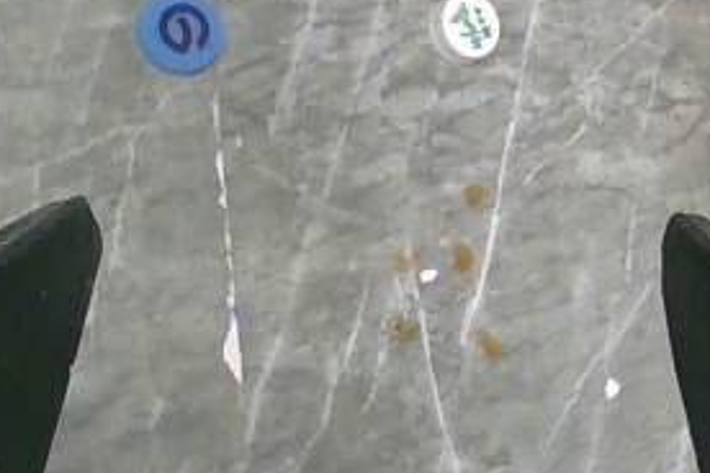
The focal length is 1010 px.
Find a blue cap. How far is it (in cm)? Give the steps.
Position in the image: (176, 29)
Edge pixels: (135, 32), (222, 32)
Size in the image = 222 - 135 = 87 px
Physical size ≈ 3.2 cm
Distance = focal length × physical size / size in the image = 1010 × 3.2 / 87 = 37.1 cm
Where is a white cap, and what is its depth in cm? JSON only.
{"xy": [461, 21], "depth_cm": 43.7}
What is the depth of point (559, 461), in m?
0.43
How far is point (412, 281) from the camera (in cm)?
41.4
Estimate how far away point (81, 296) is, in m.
0.15
